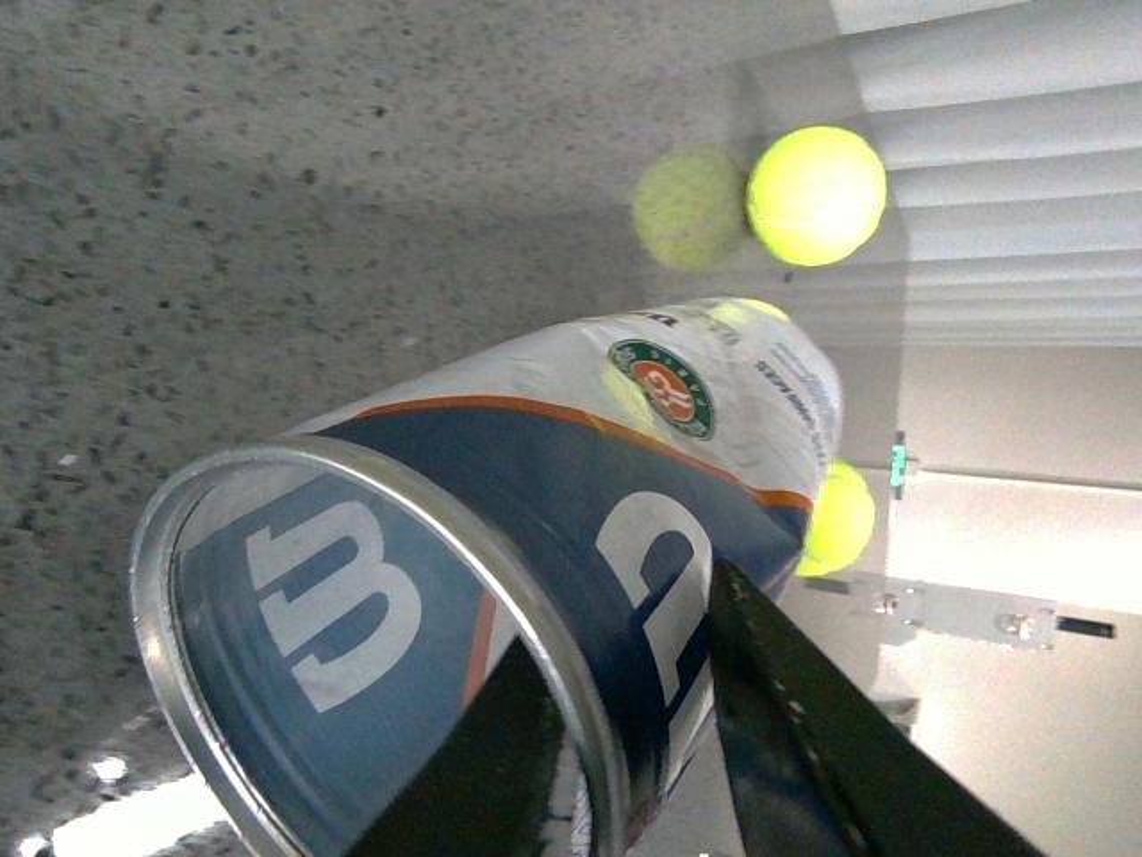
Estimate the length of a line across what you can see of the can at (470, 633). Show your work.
Real span: about 13.2 cm
Endpoints: (182, 744), (811, 503)
Span in pixels = sqrt((811 - 182)^2 + (744 - 503)^2) = 674 px
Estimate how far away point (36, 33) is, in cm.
9.6
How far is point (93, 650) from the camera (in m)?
0.10
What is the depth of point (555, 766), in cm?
7.3
